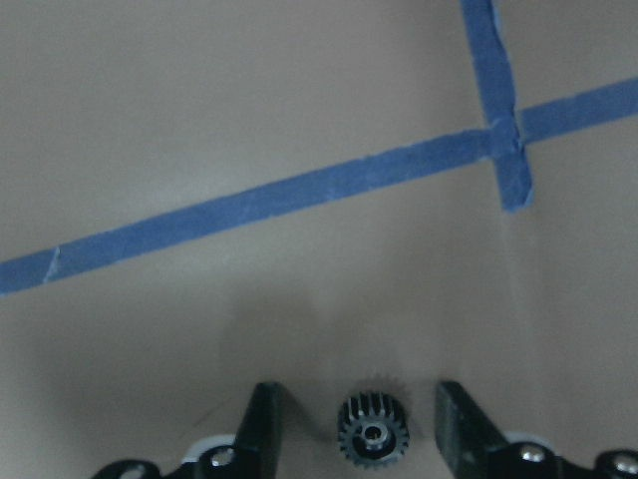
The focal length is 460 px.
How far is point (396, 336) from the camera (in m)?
0.146
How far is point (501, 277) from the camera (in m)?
0.141
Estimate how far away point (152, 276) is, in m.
0.143
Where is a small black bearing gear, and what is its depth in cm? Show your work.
Pixel: (373, 429)
Edge pixels: (338, 430), (407, 430)
Size in pixels = 407 - 338 = 69 px
Actual size ≈ 2.1 cm
Depth = focal length × actual size / size in pixels = 460 × 2.1 / 69 = 14.0 cm
